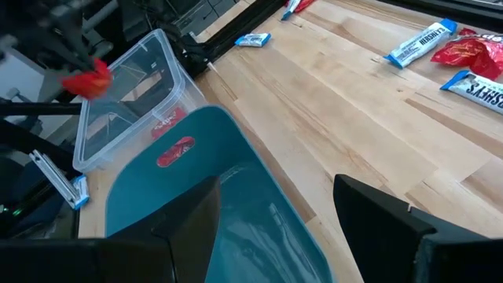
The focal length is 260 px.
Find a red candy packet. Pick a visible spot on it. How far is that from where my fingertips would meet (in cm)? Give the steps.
Where the fingertips would meet: at (281, 185), depth: about 10.9 cm
Red candy packet: at (88, 85), depth: about 34.2 cm
Ahead = object depth - fingertip depth = 34.2 - 10.9 = 23.3 cm
Right of the fingertips: about -23.8 cm
Down from the fingertips: about -9.5 cm
Distance = sqrt(ahead^2 + right^2 + down^2) = sqrt(23.3^2 + (-23.8)^2 + (-9.5)^2) = 34.6 cm
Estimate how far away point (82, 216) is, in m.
0.532
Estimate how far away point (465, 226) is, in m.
0.235
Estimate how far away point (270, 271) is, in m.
0.293
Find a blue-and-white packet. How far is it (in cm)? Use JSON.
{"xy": [437, 32], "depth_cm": 33.8}
